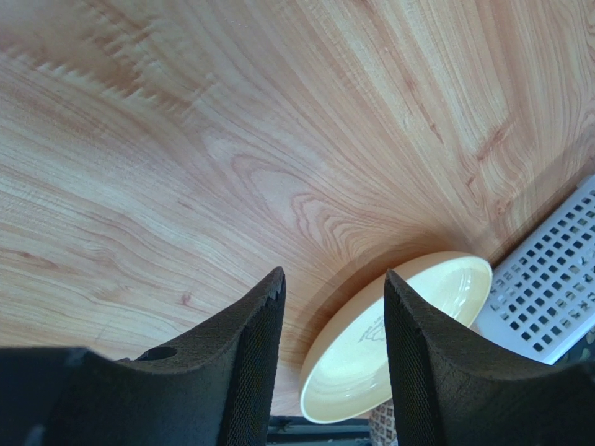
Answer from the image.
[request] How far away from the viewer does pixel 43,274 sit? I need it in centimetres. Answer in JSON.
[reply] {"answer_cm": 17.2}
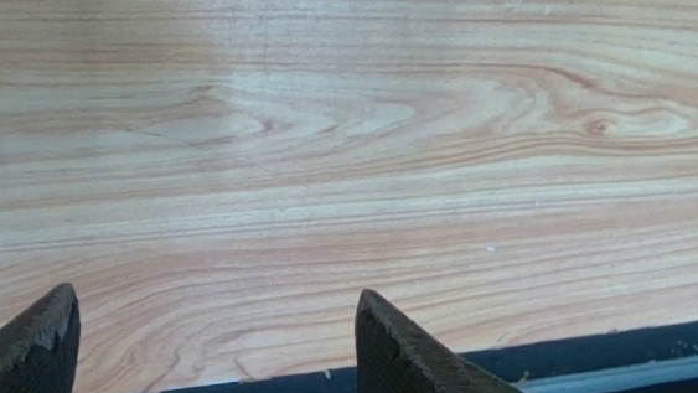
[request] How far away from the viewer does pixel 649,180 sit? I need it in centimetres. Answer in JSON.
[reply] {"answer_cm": 23.4}
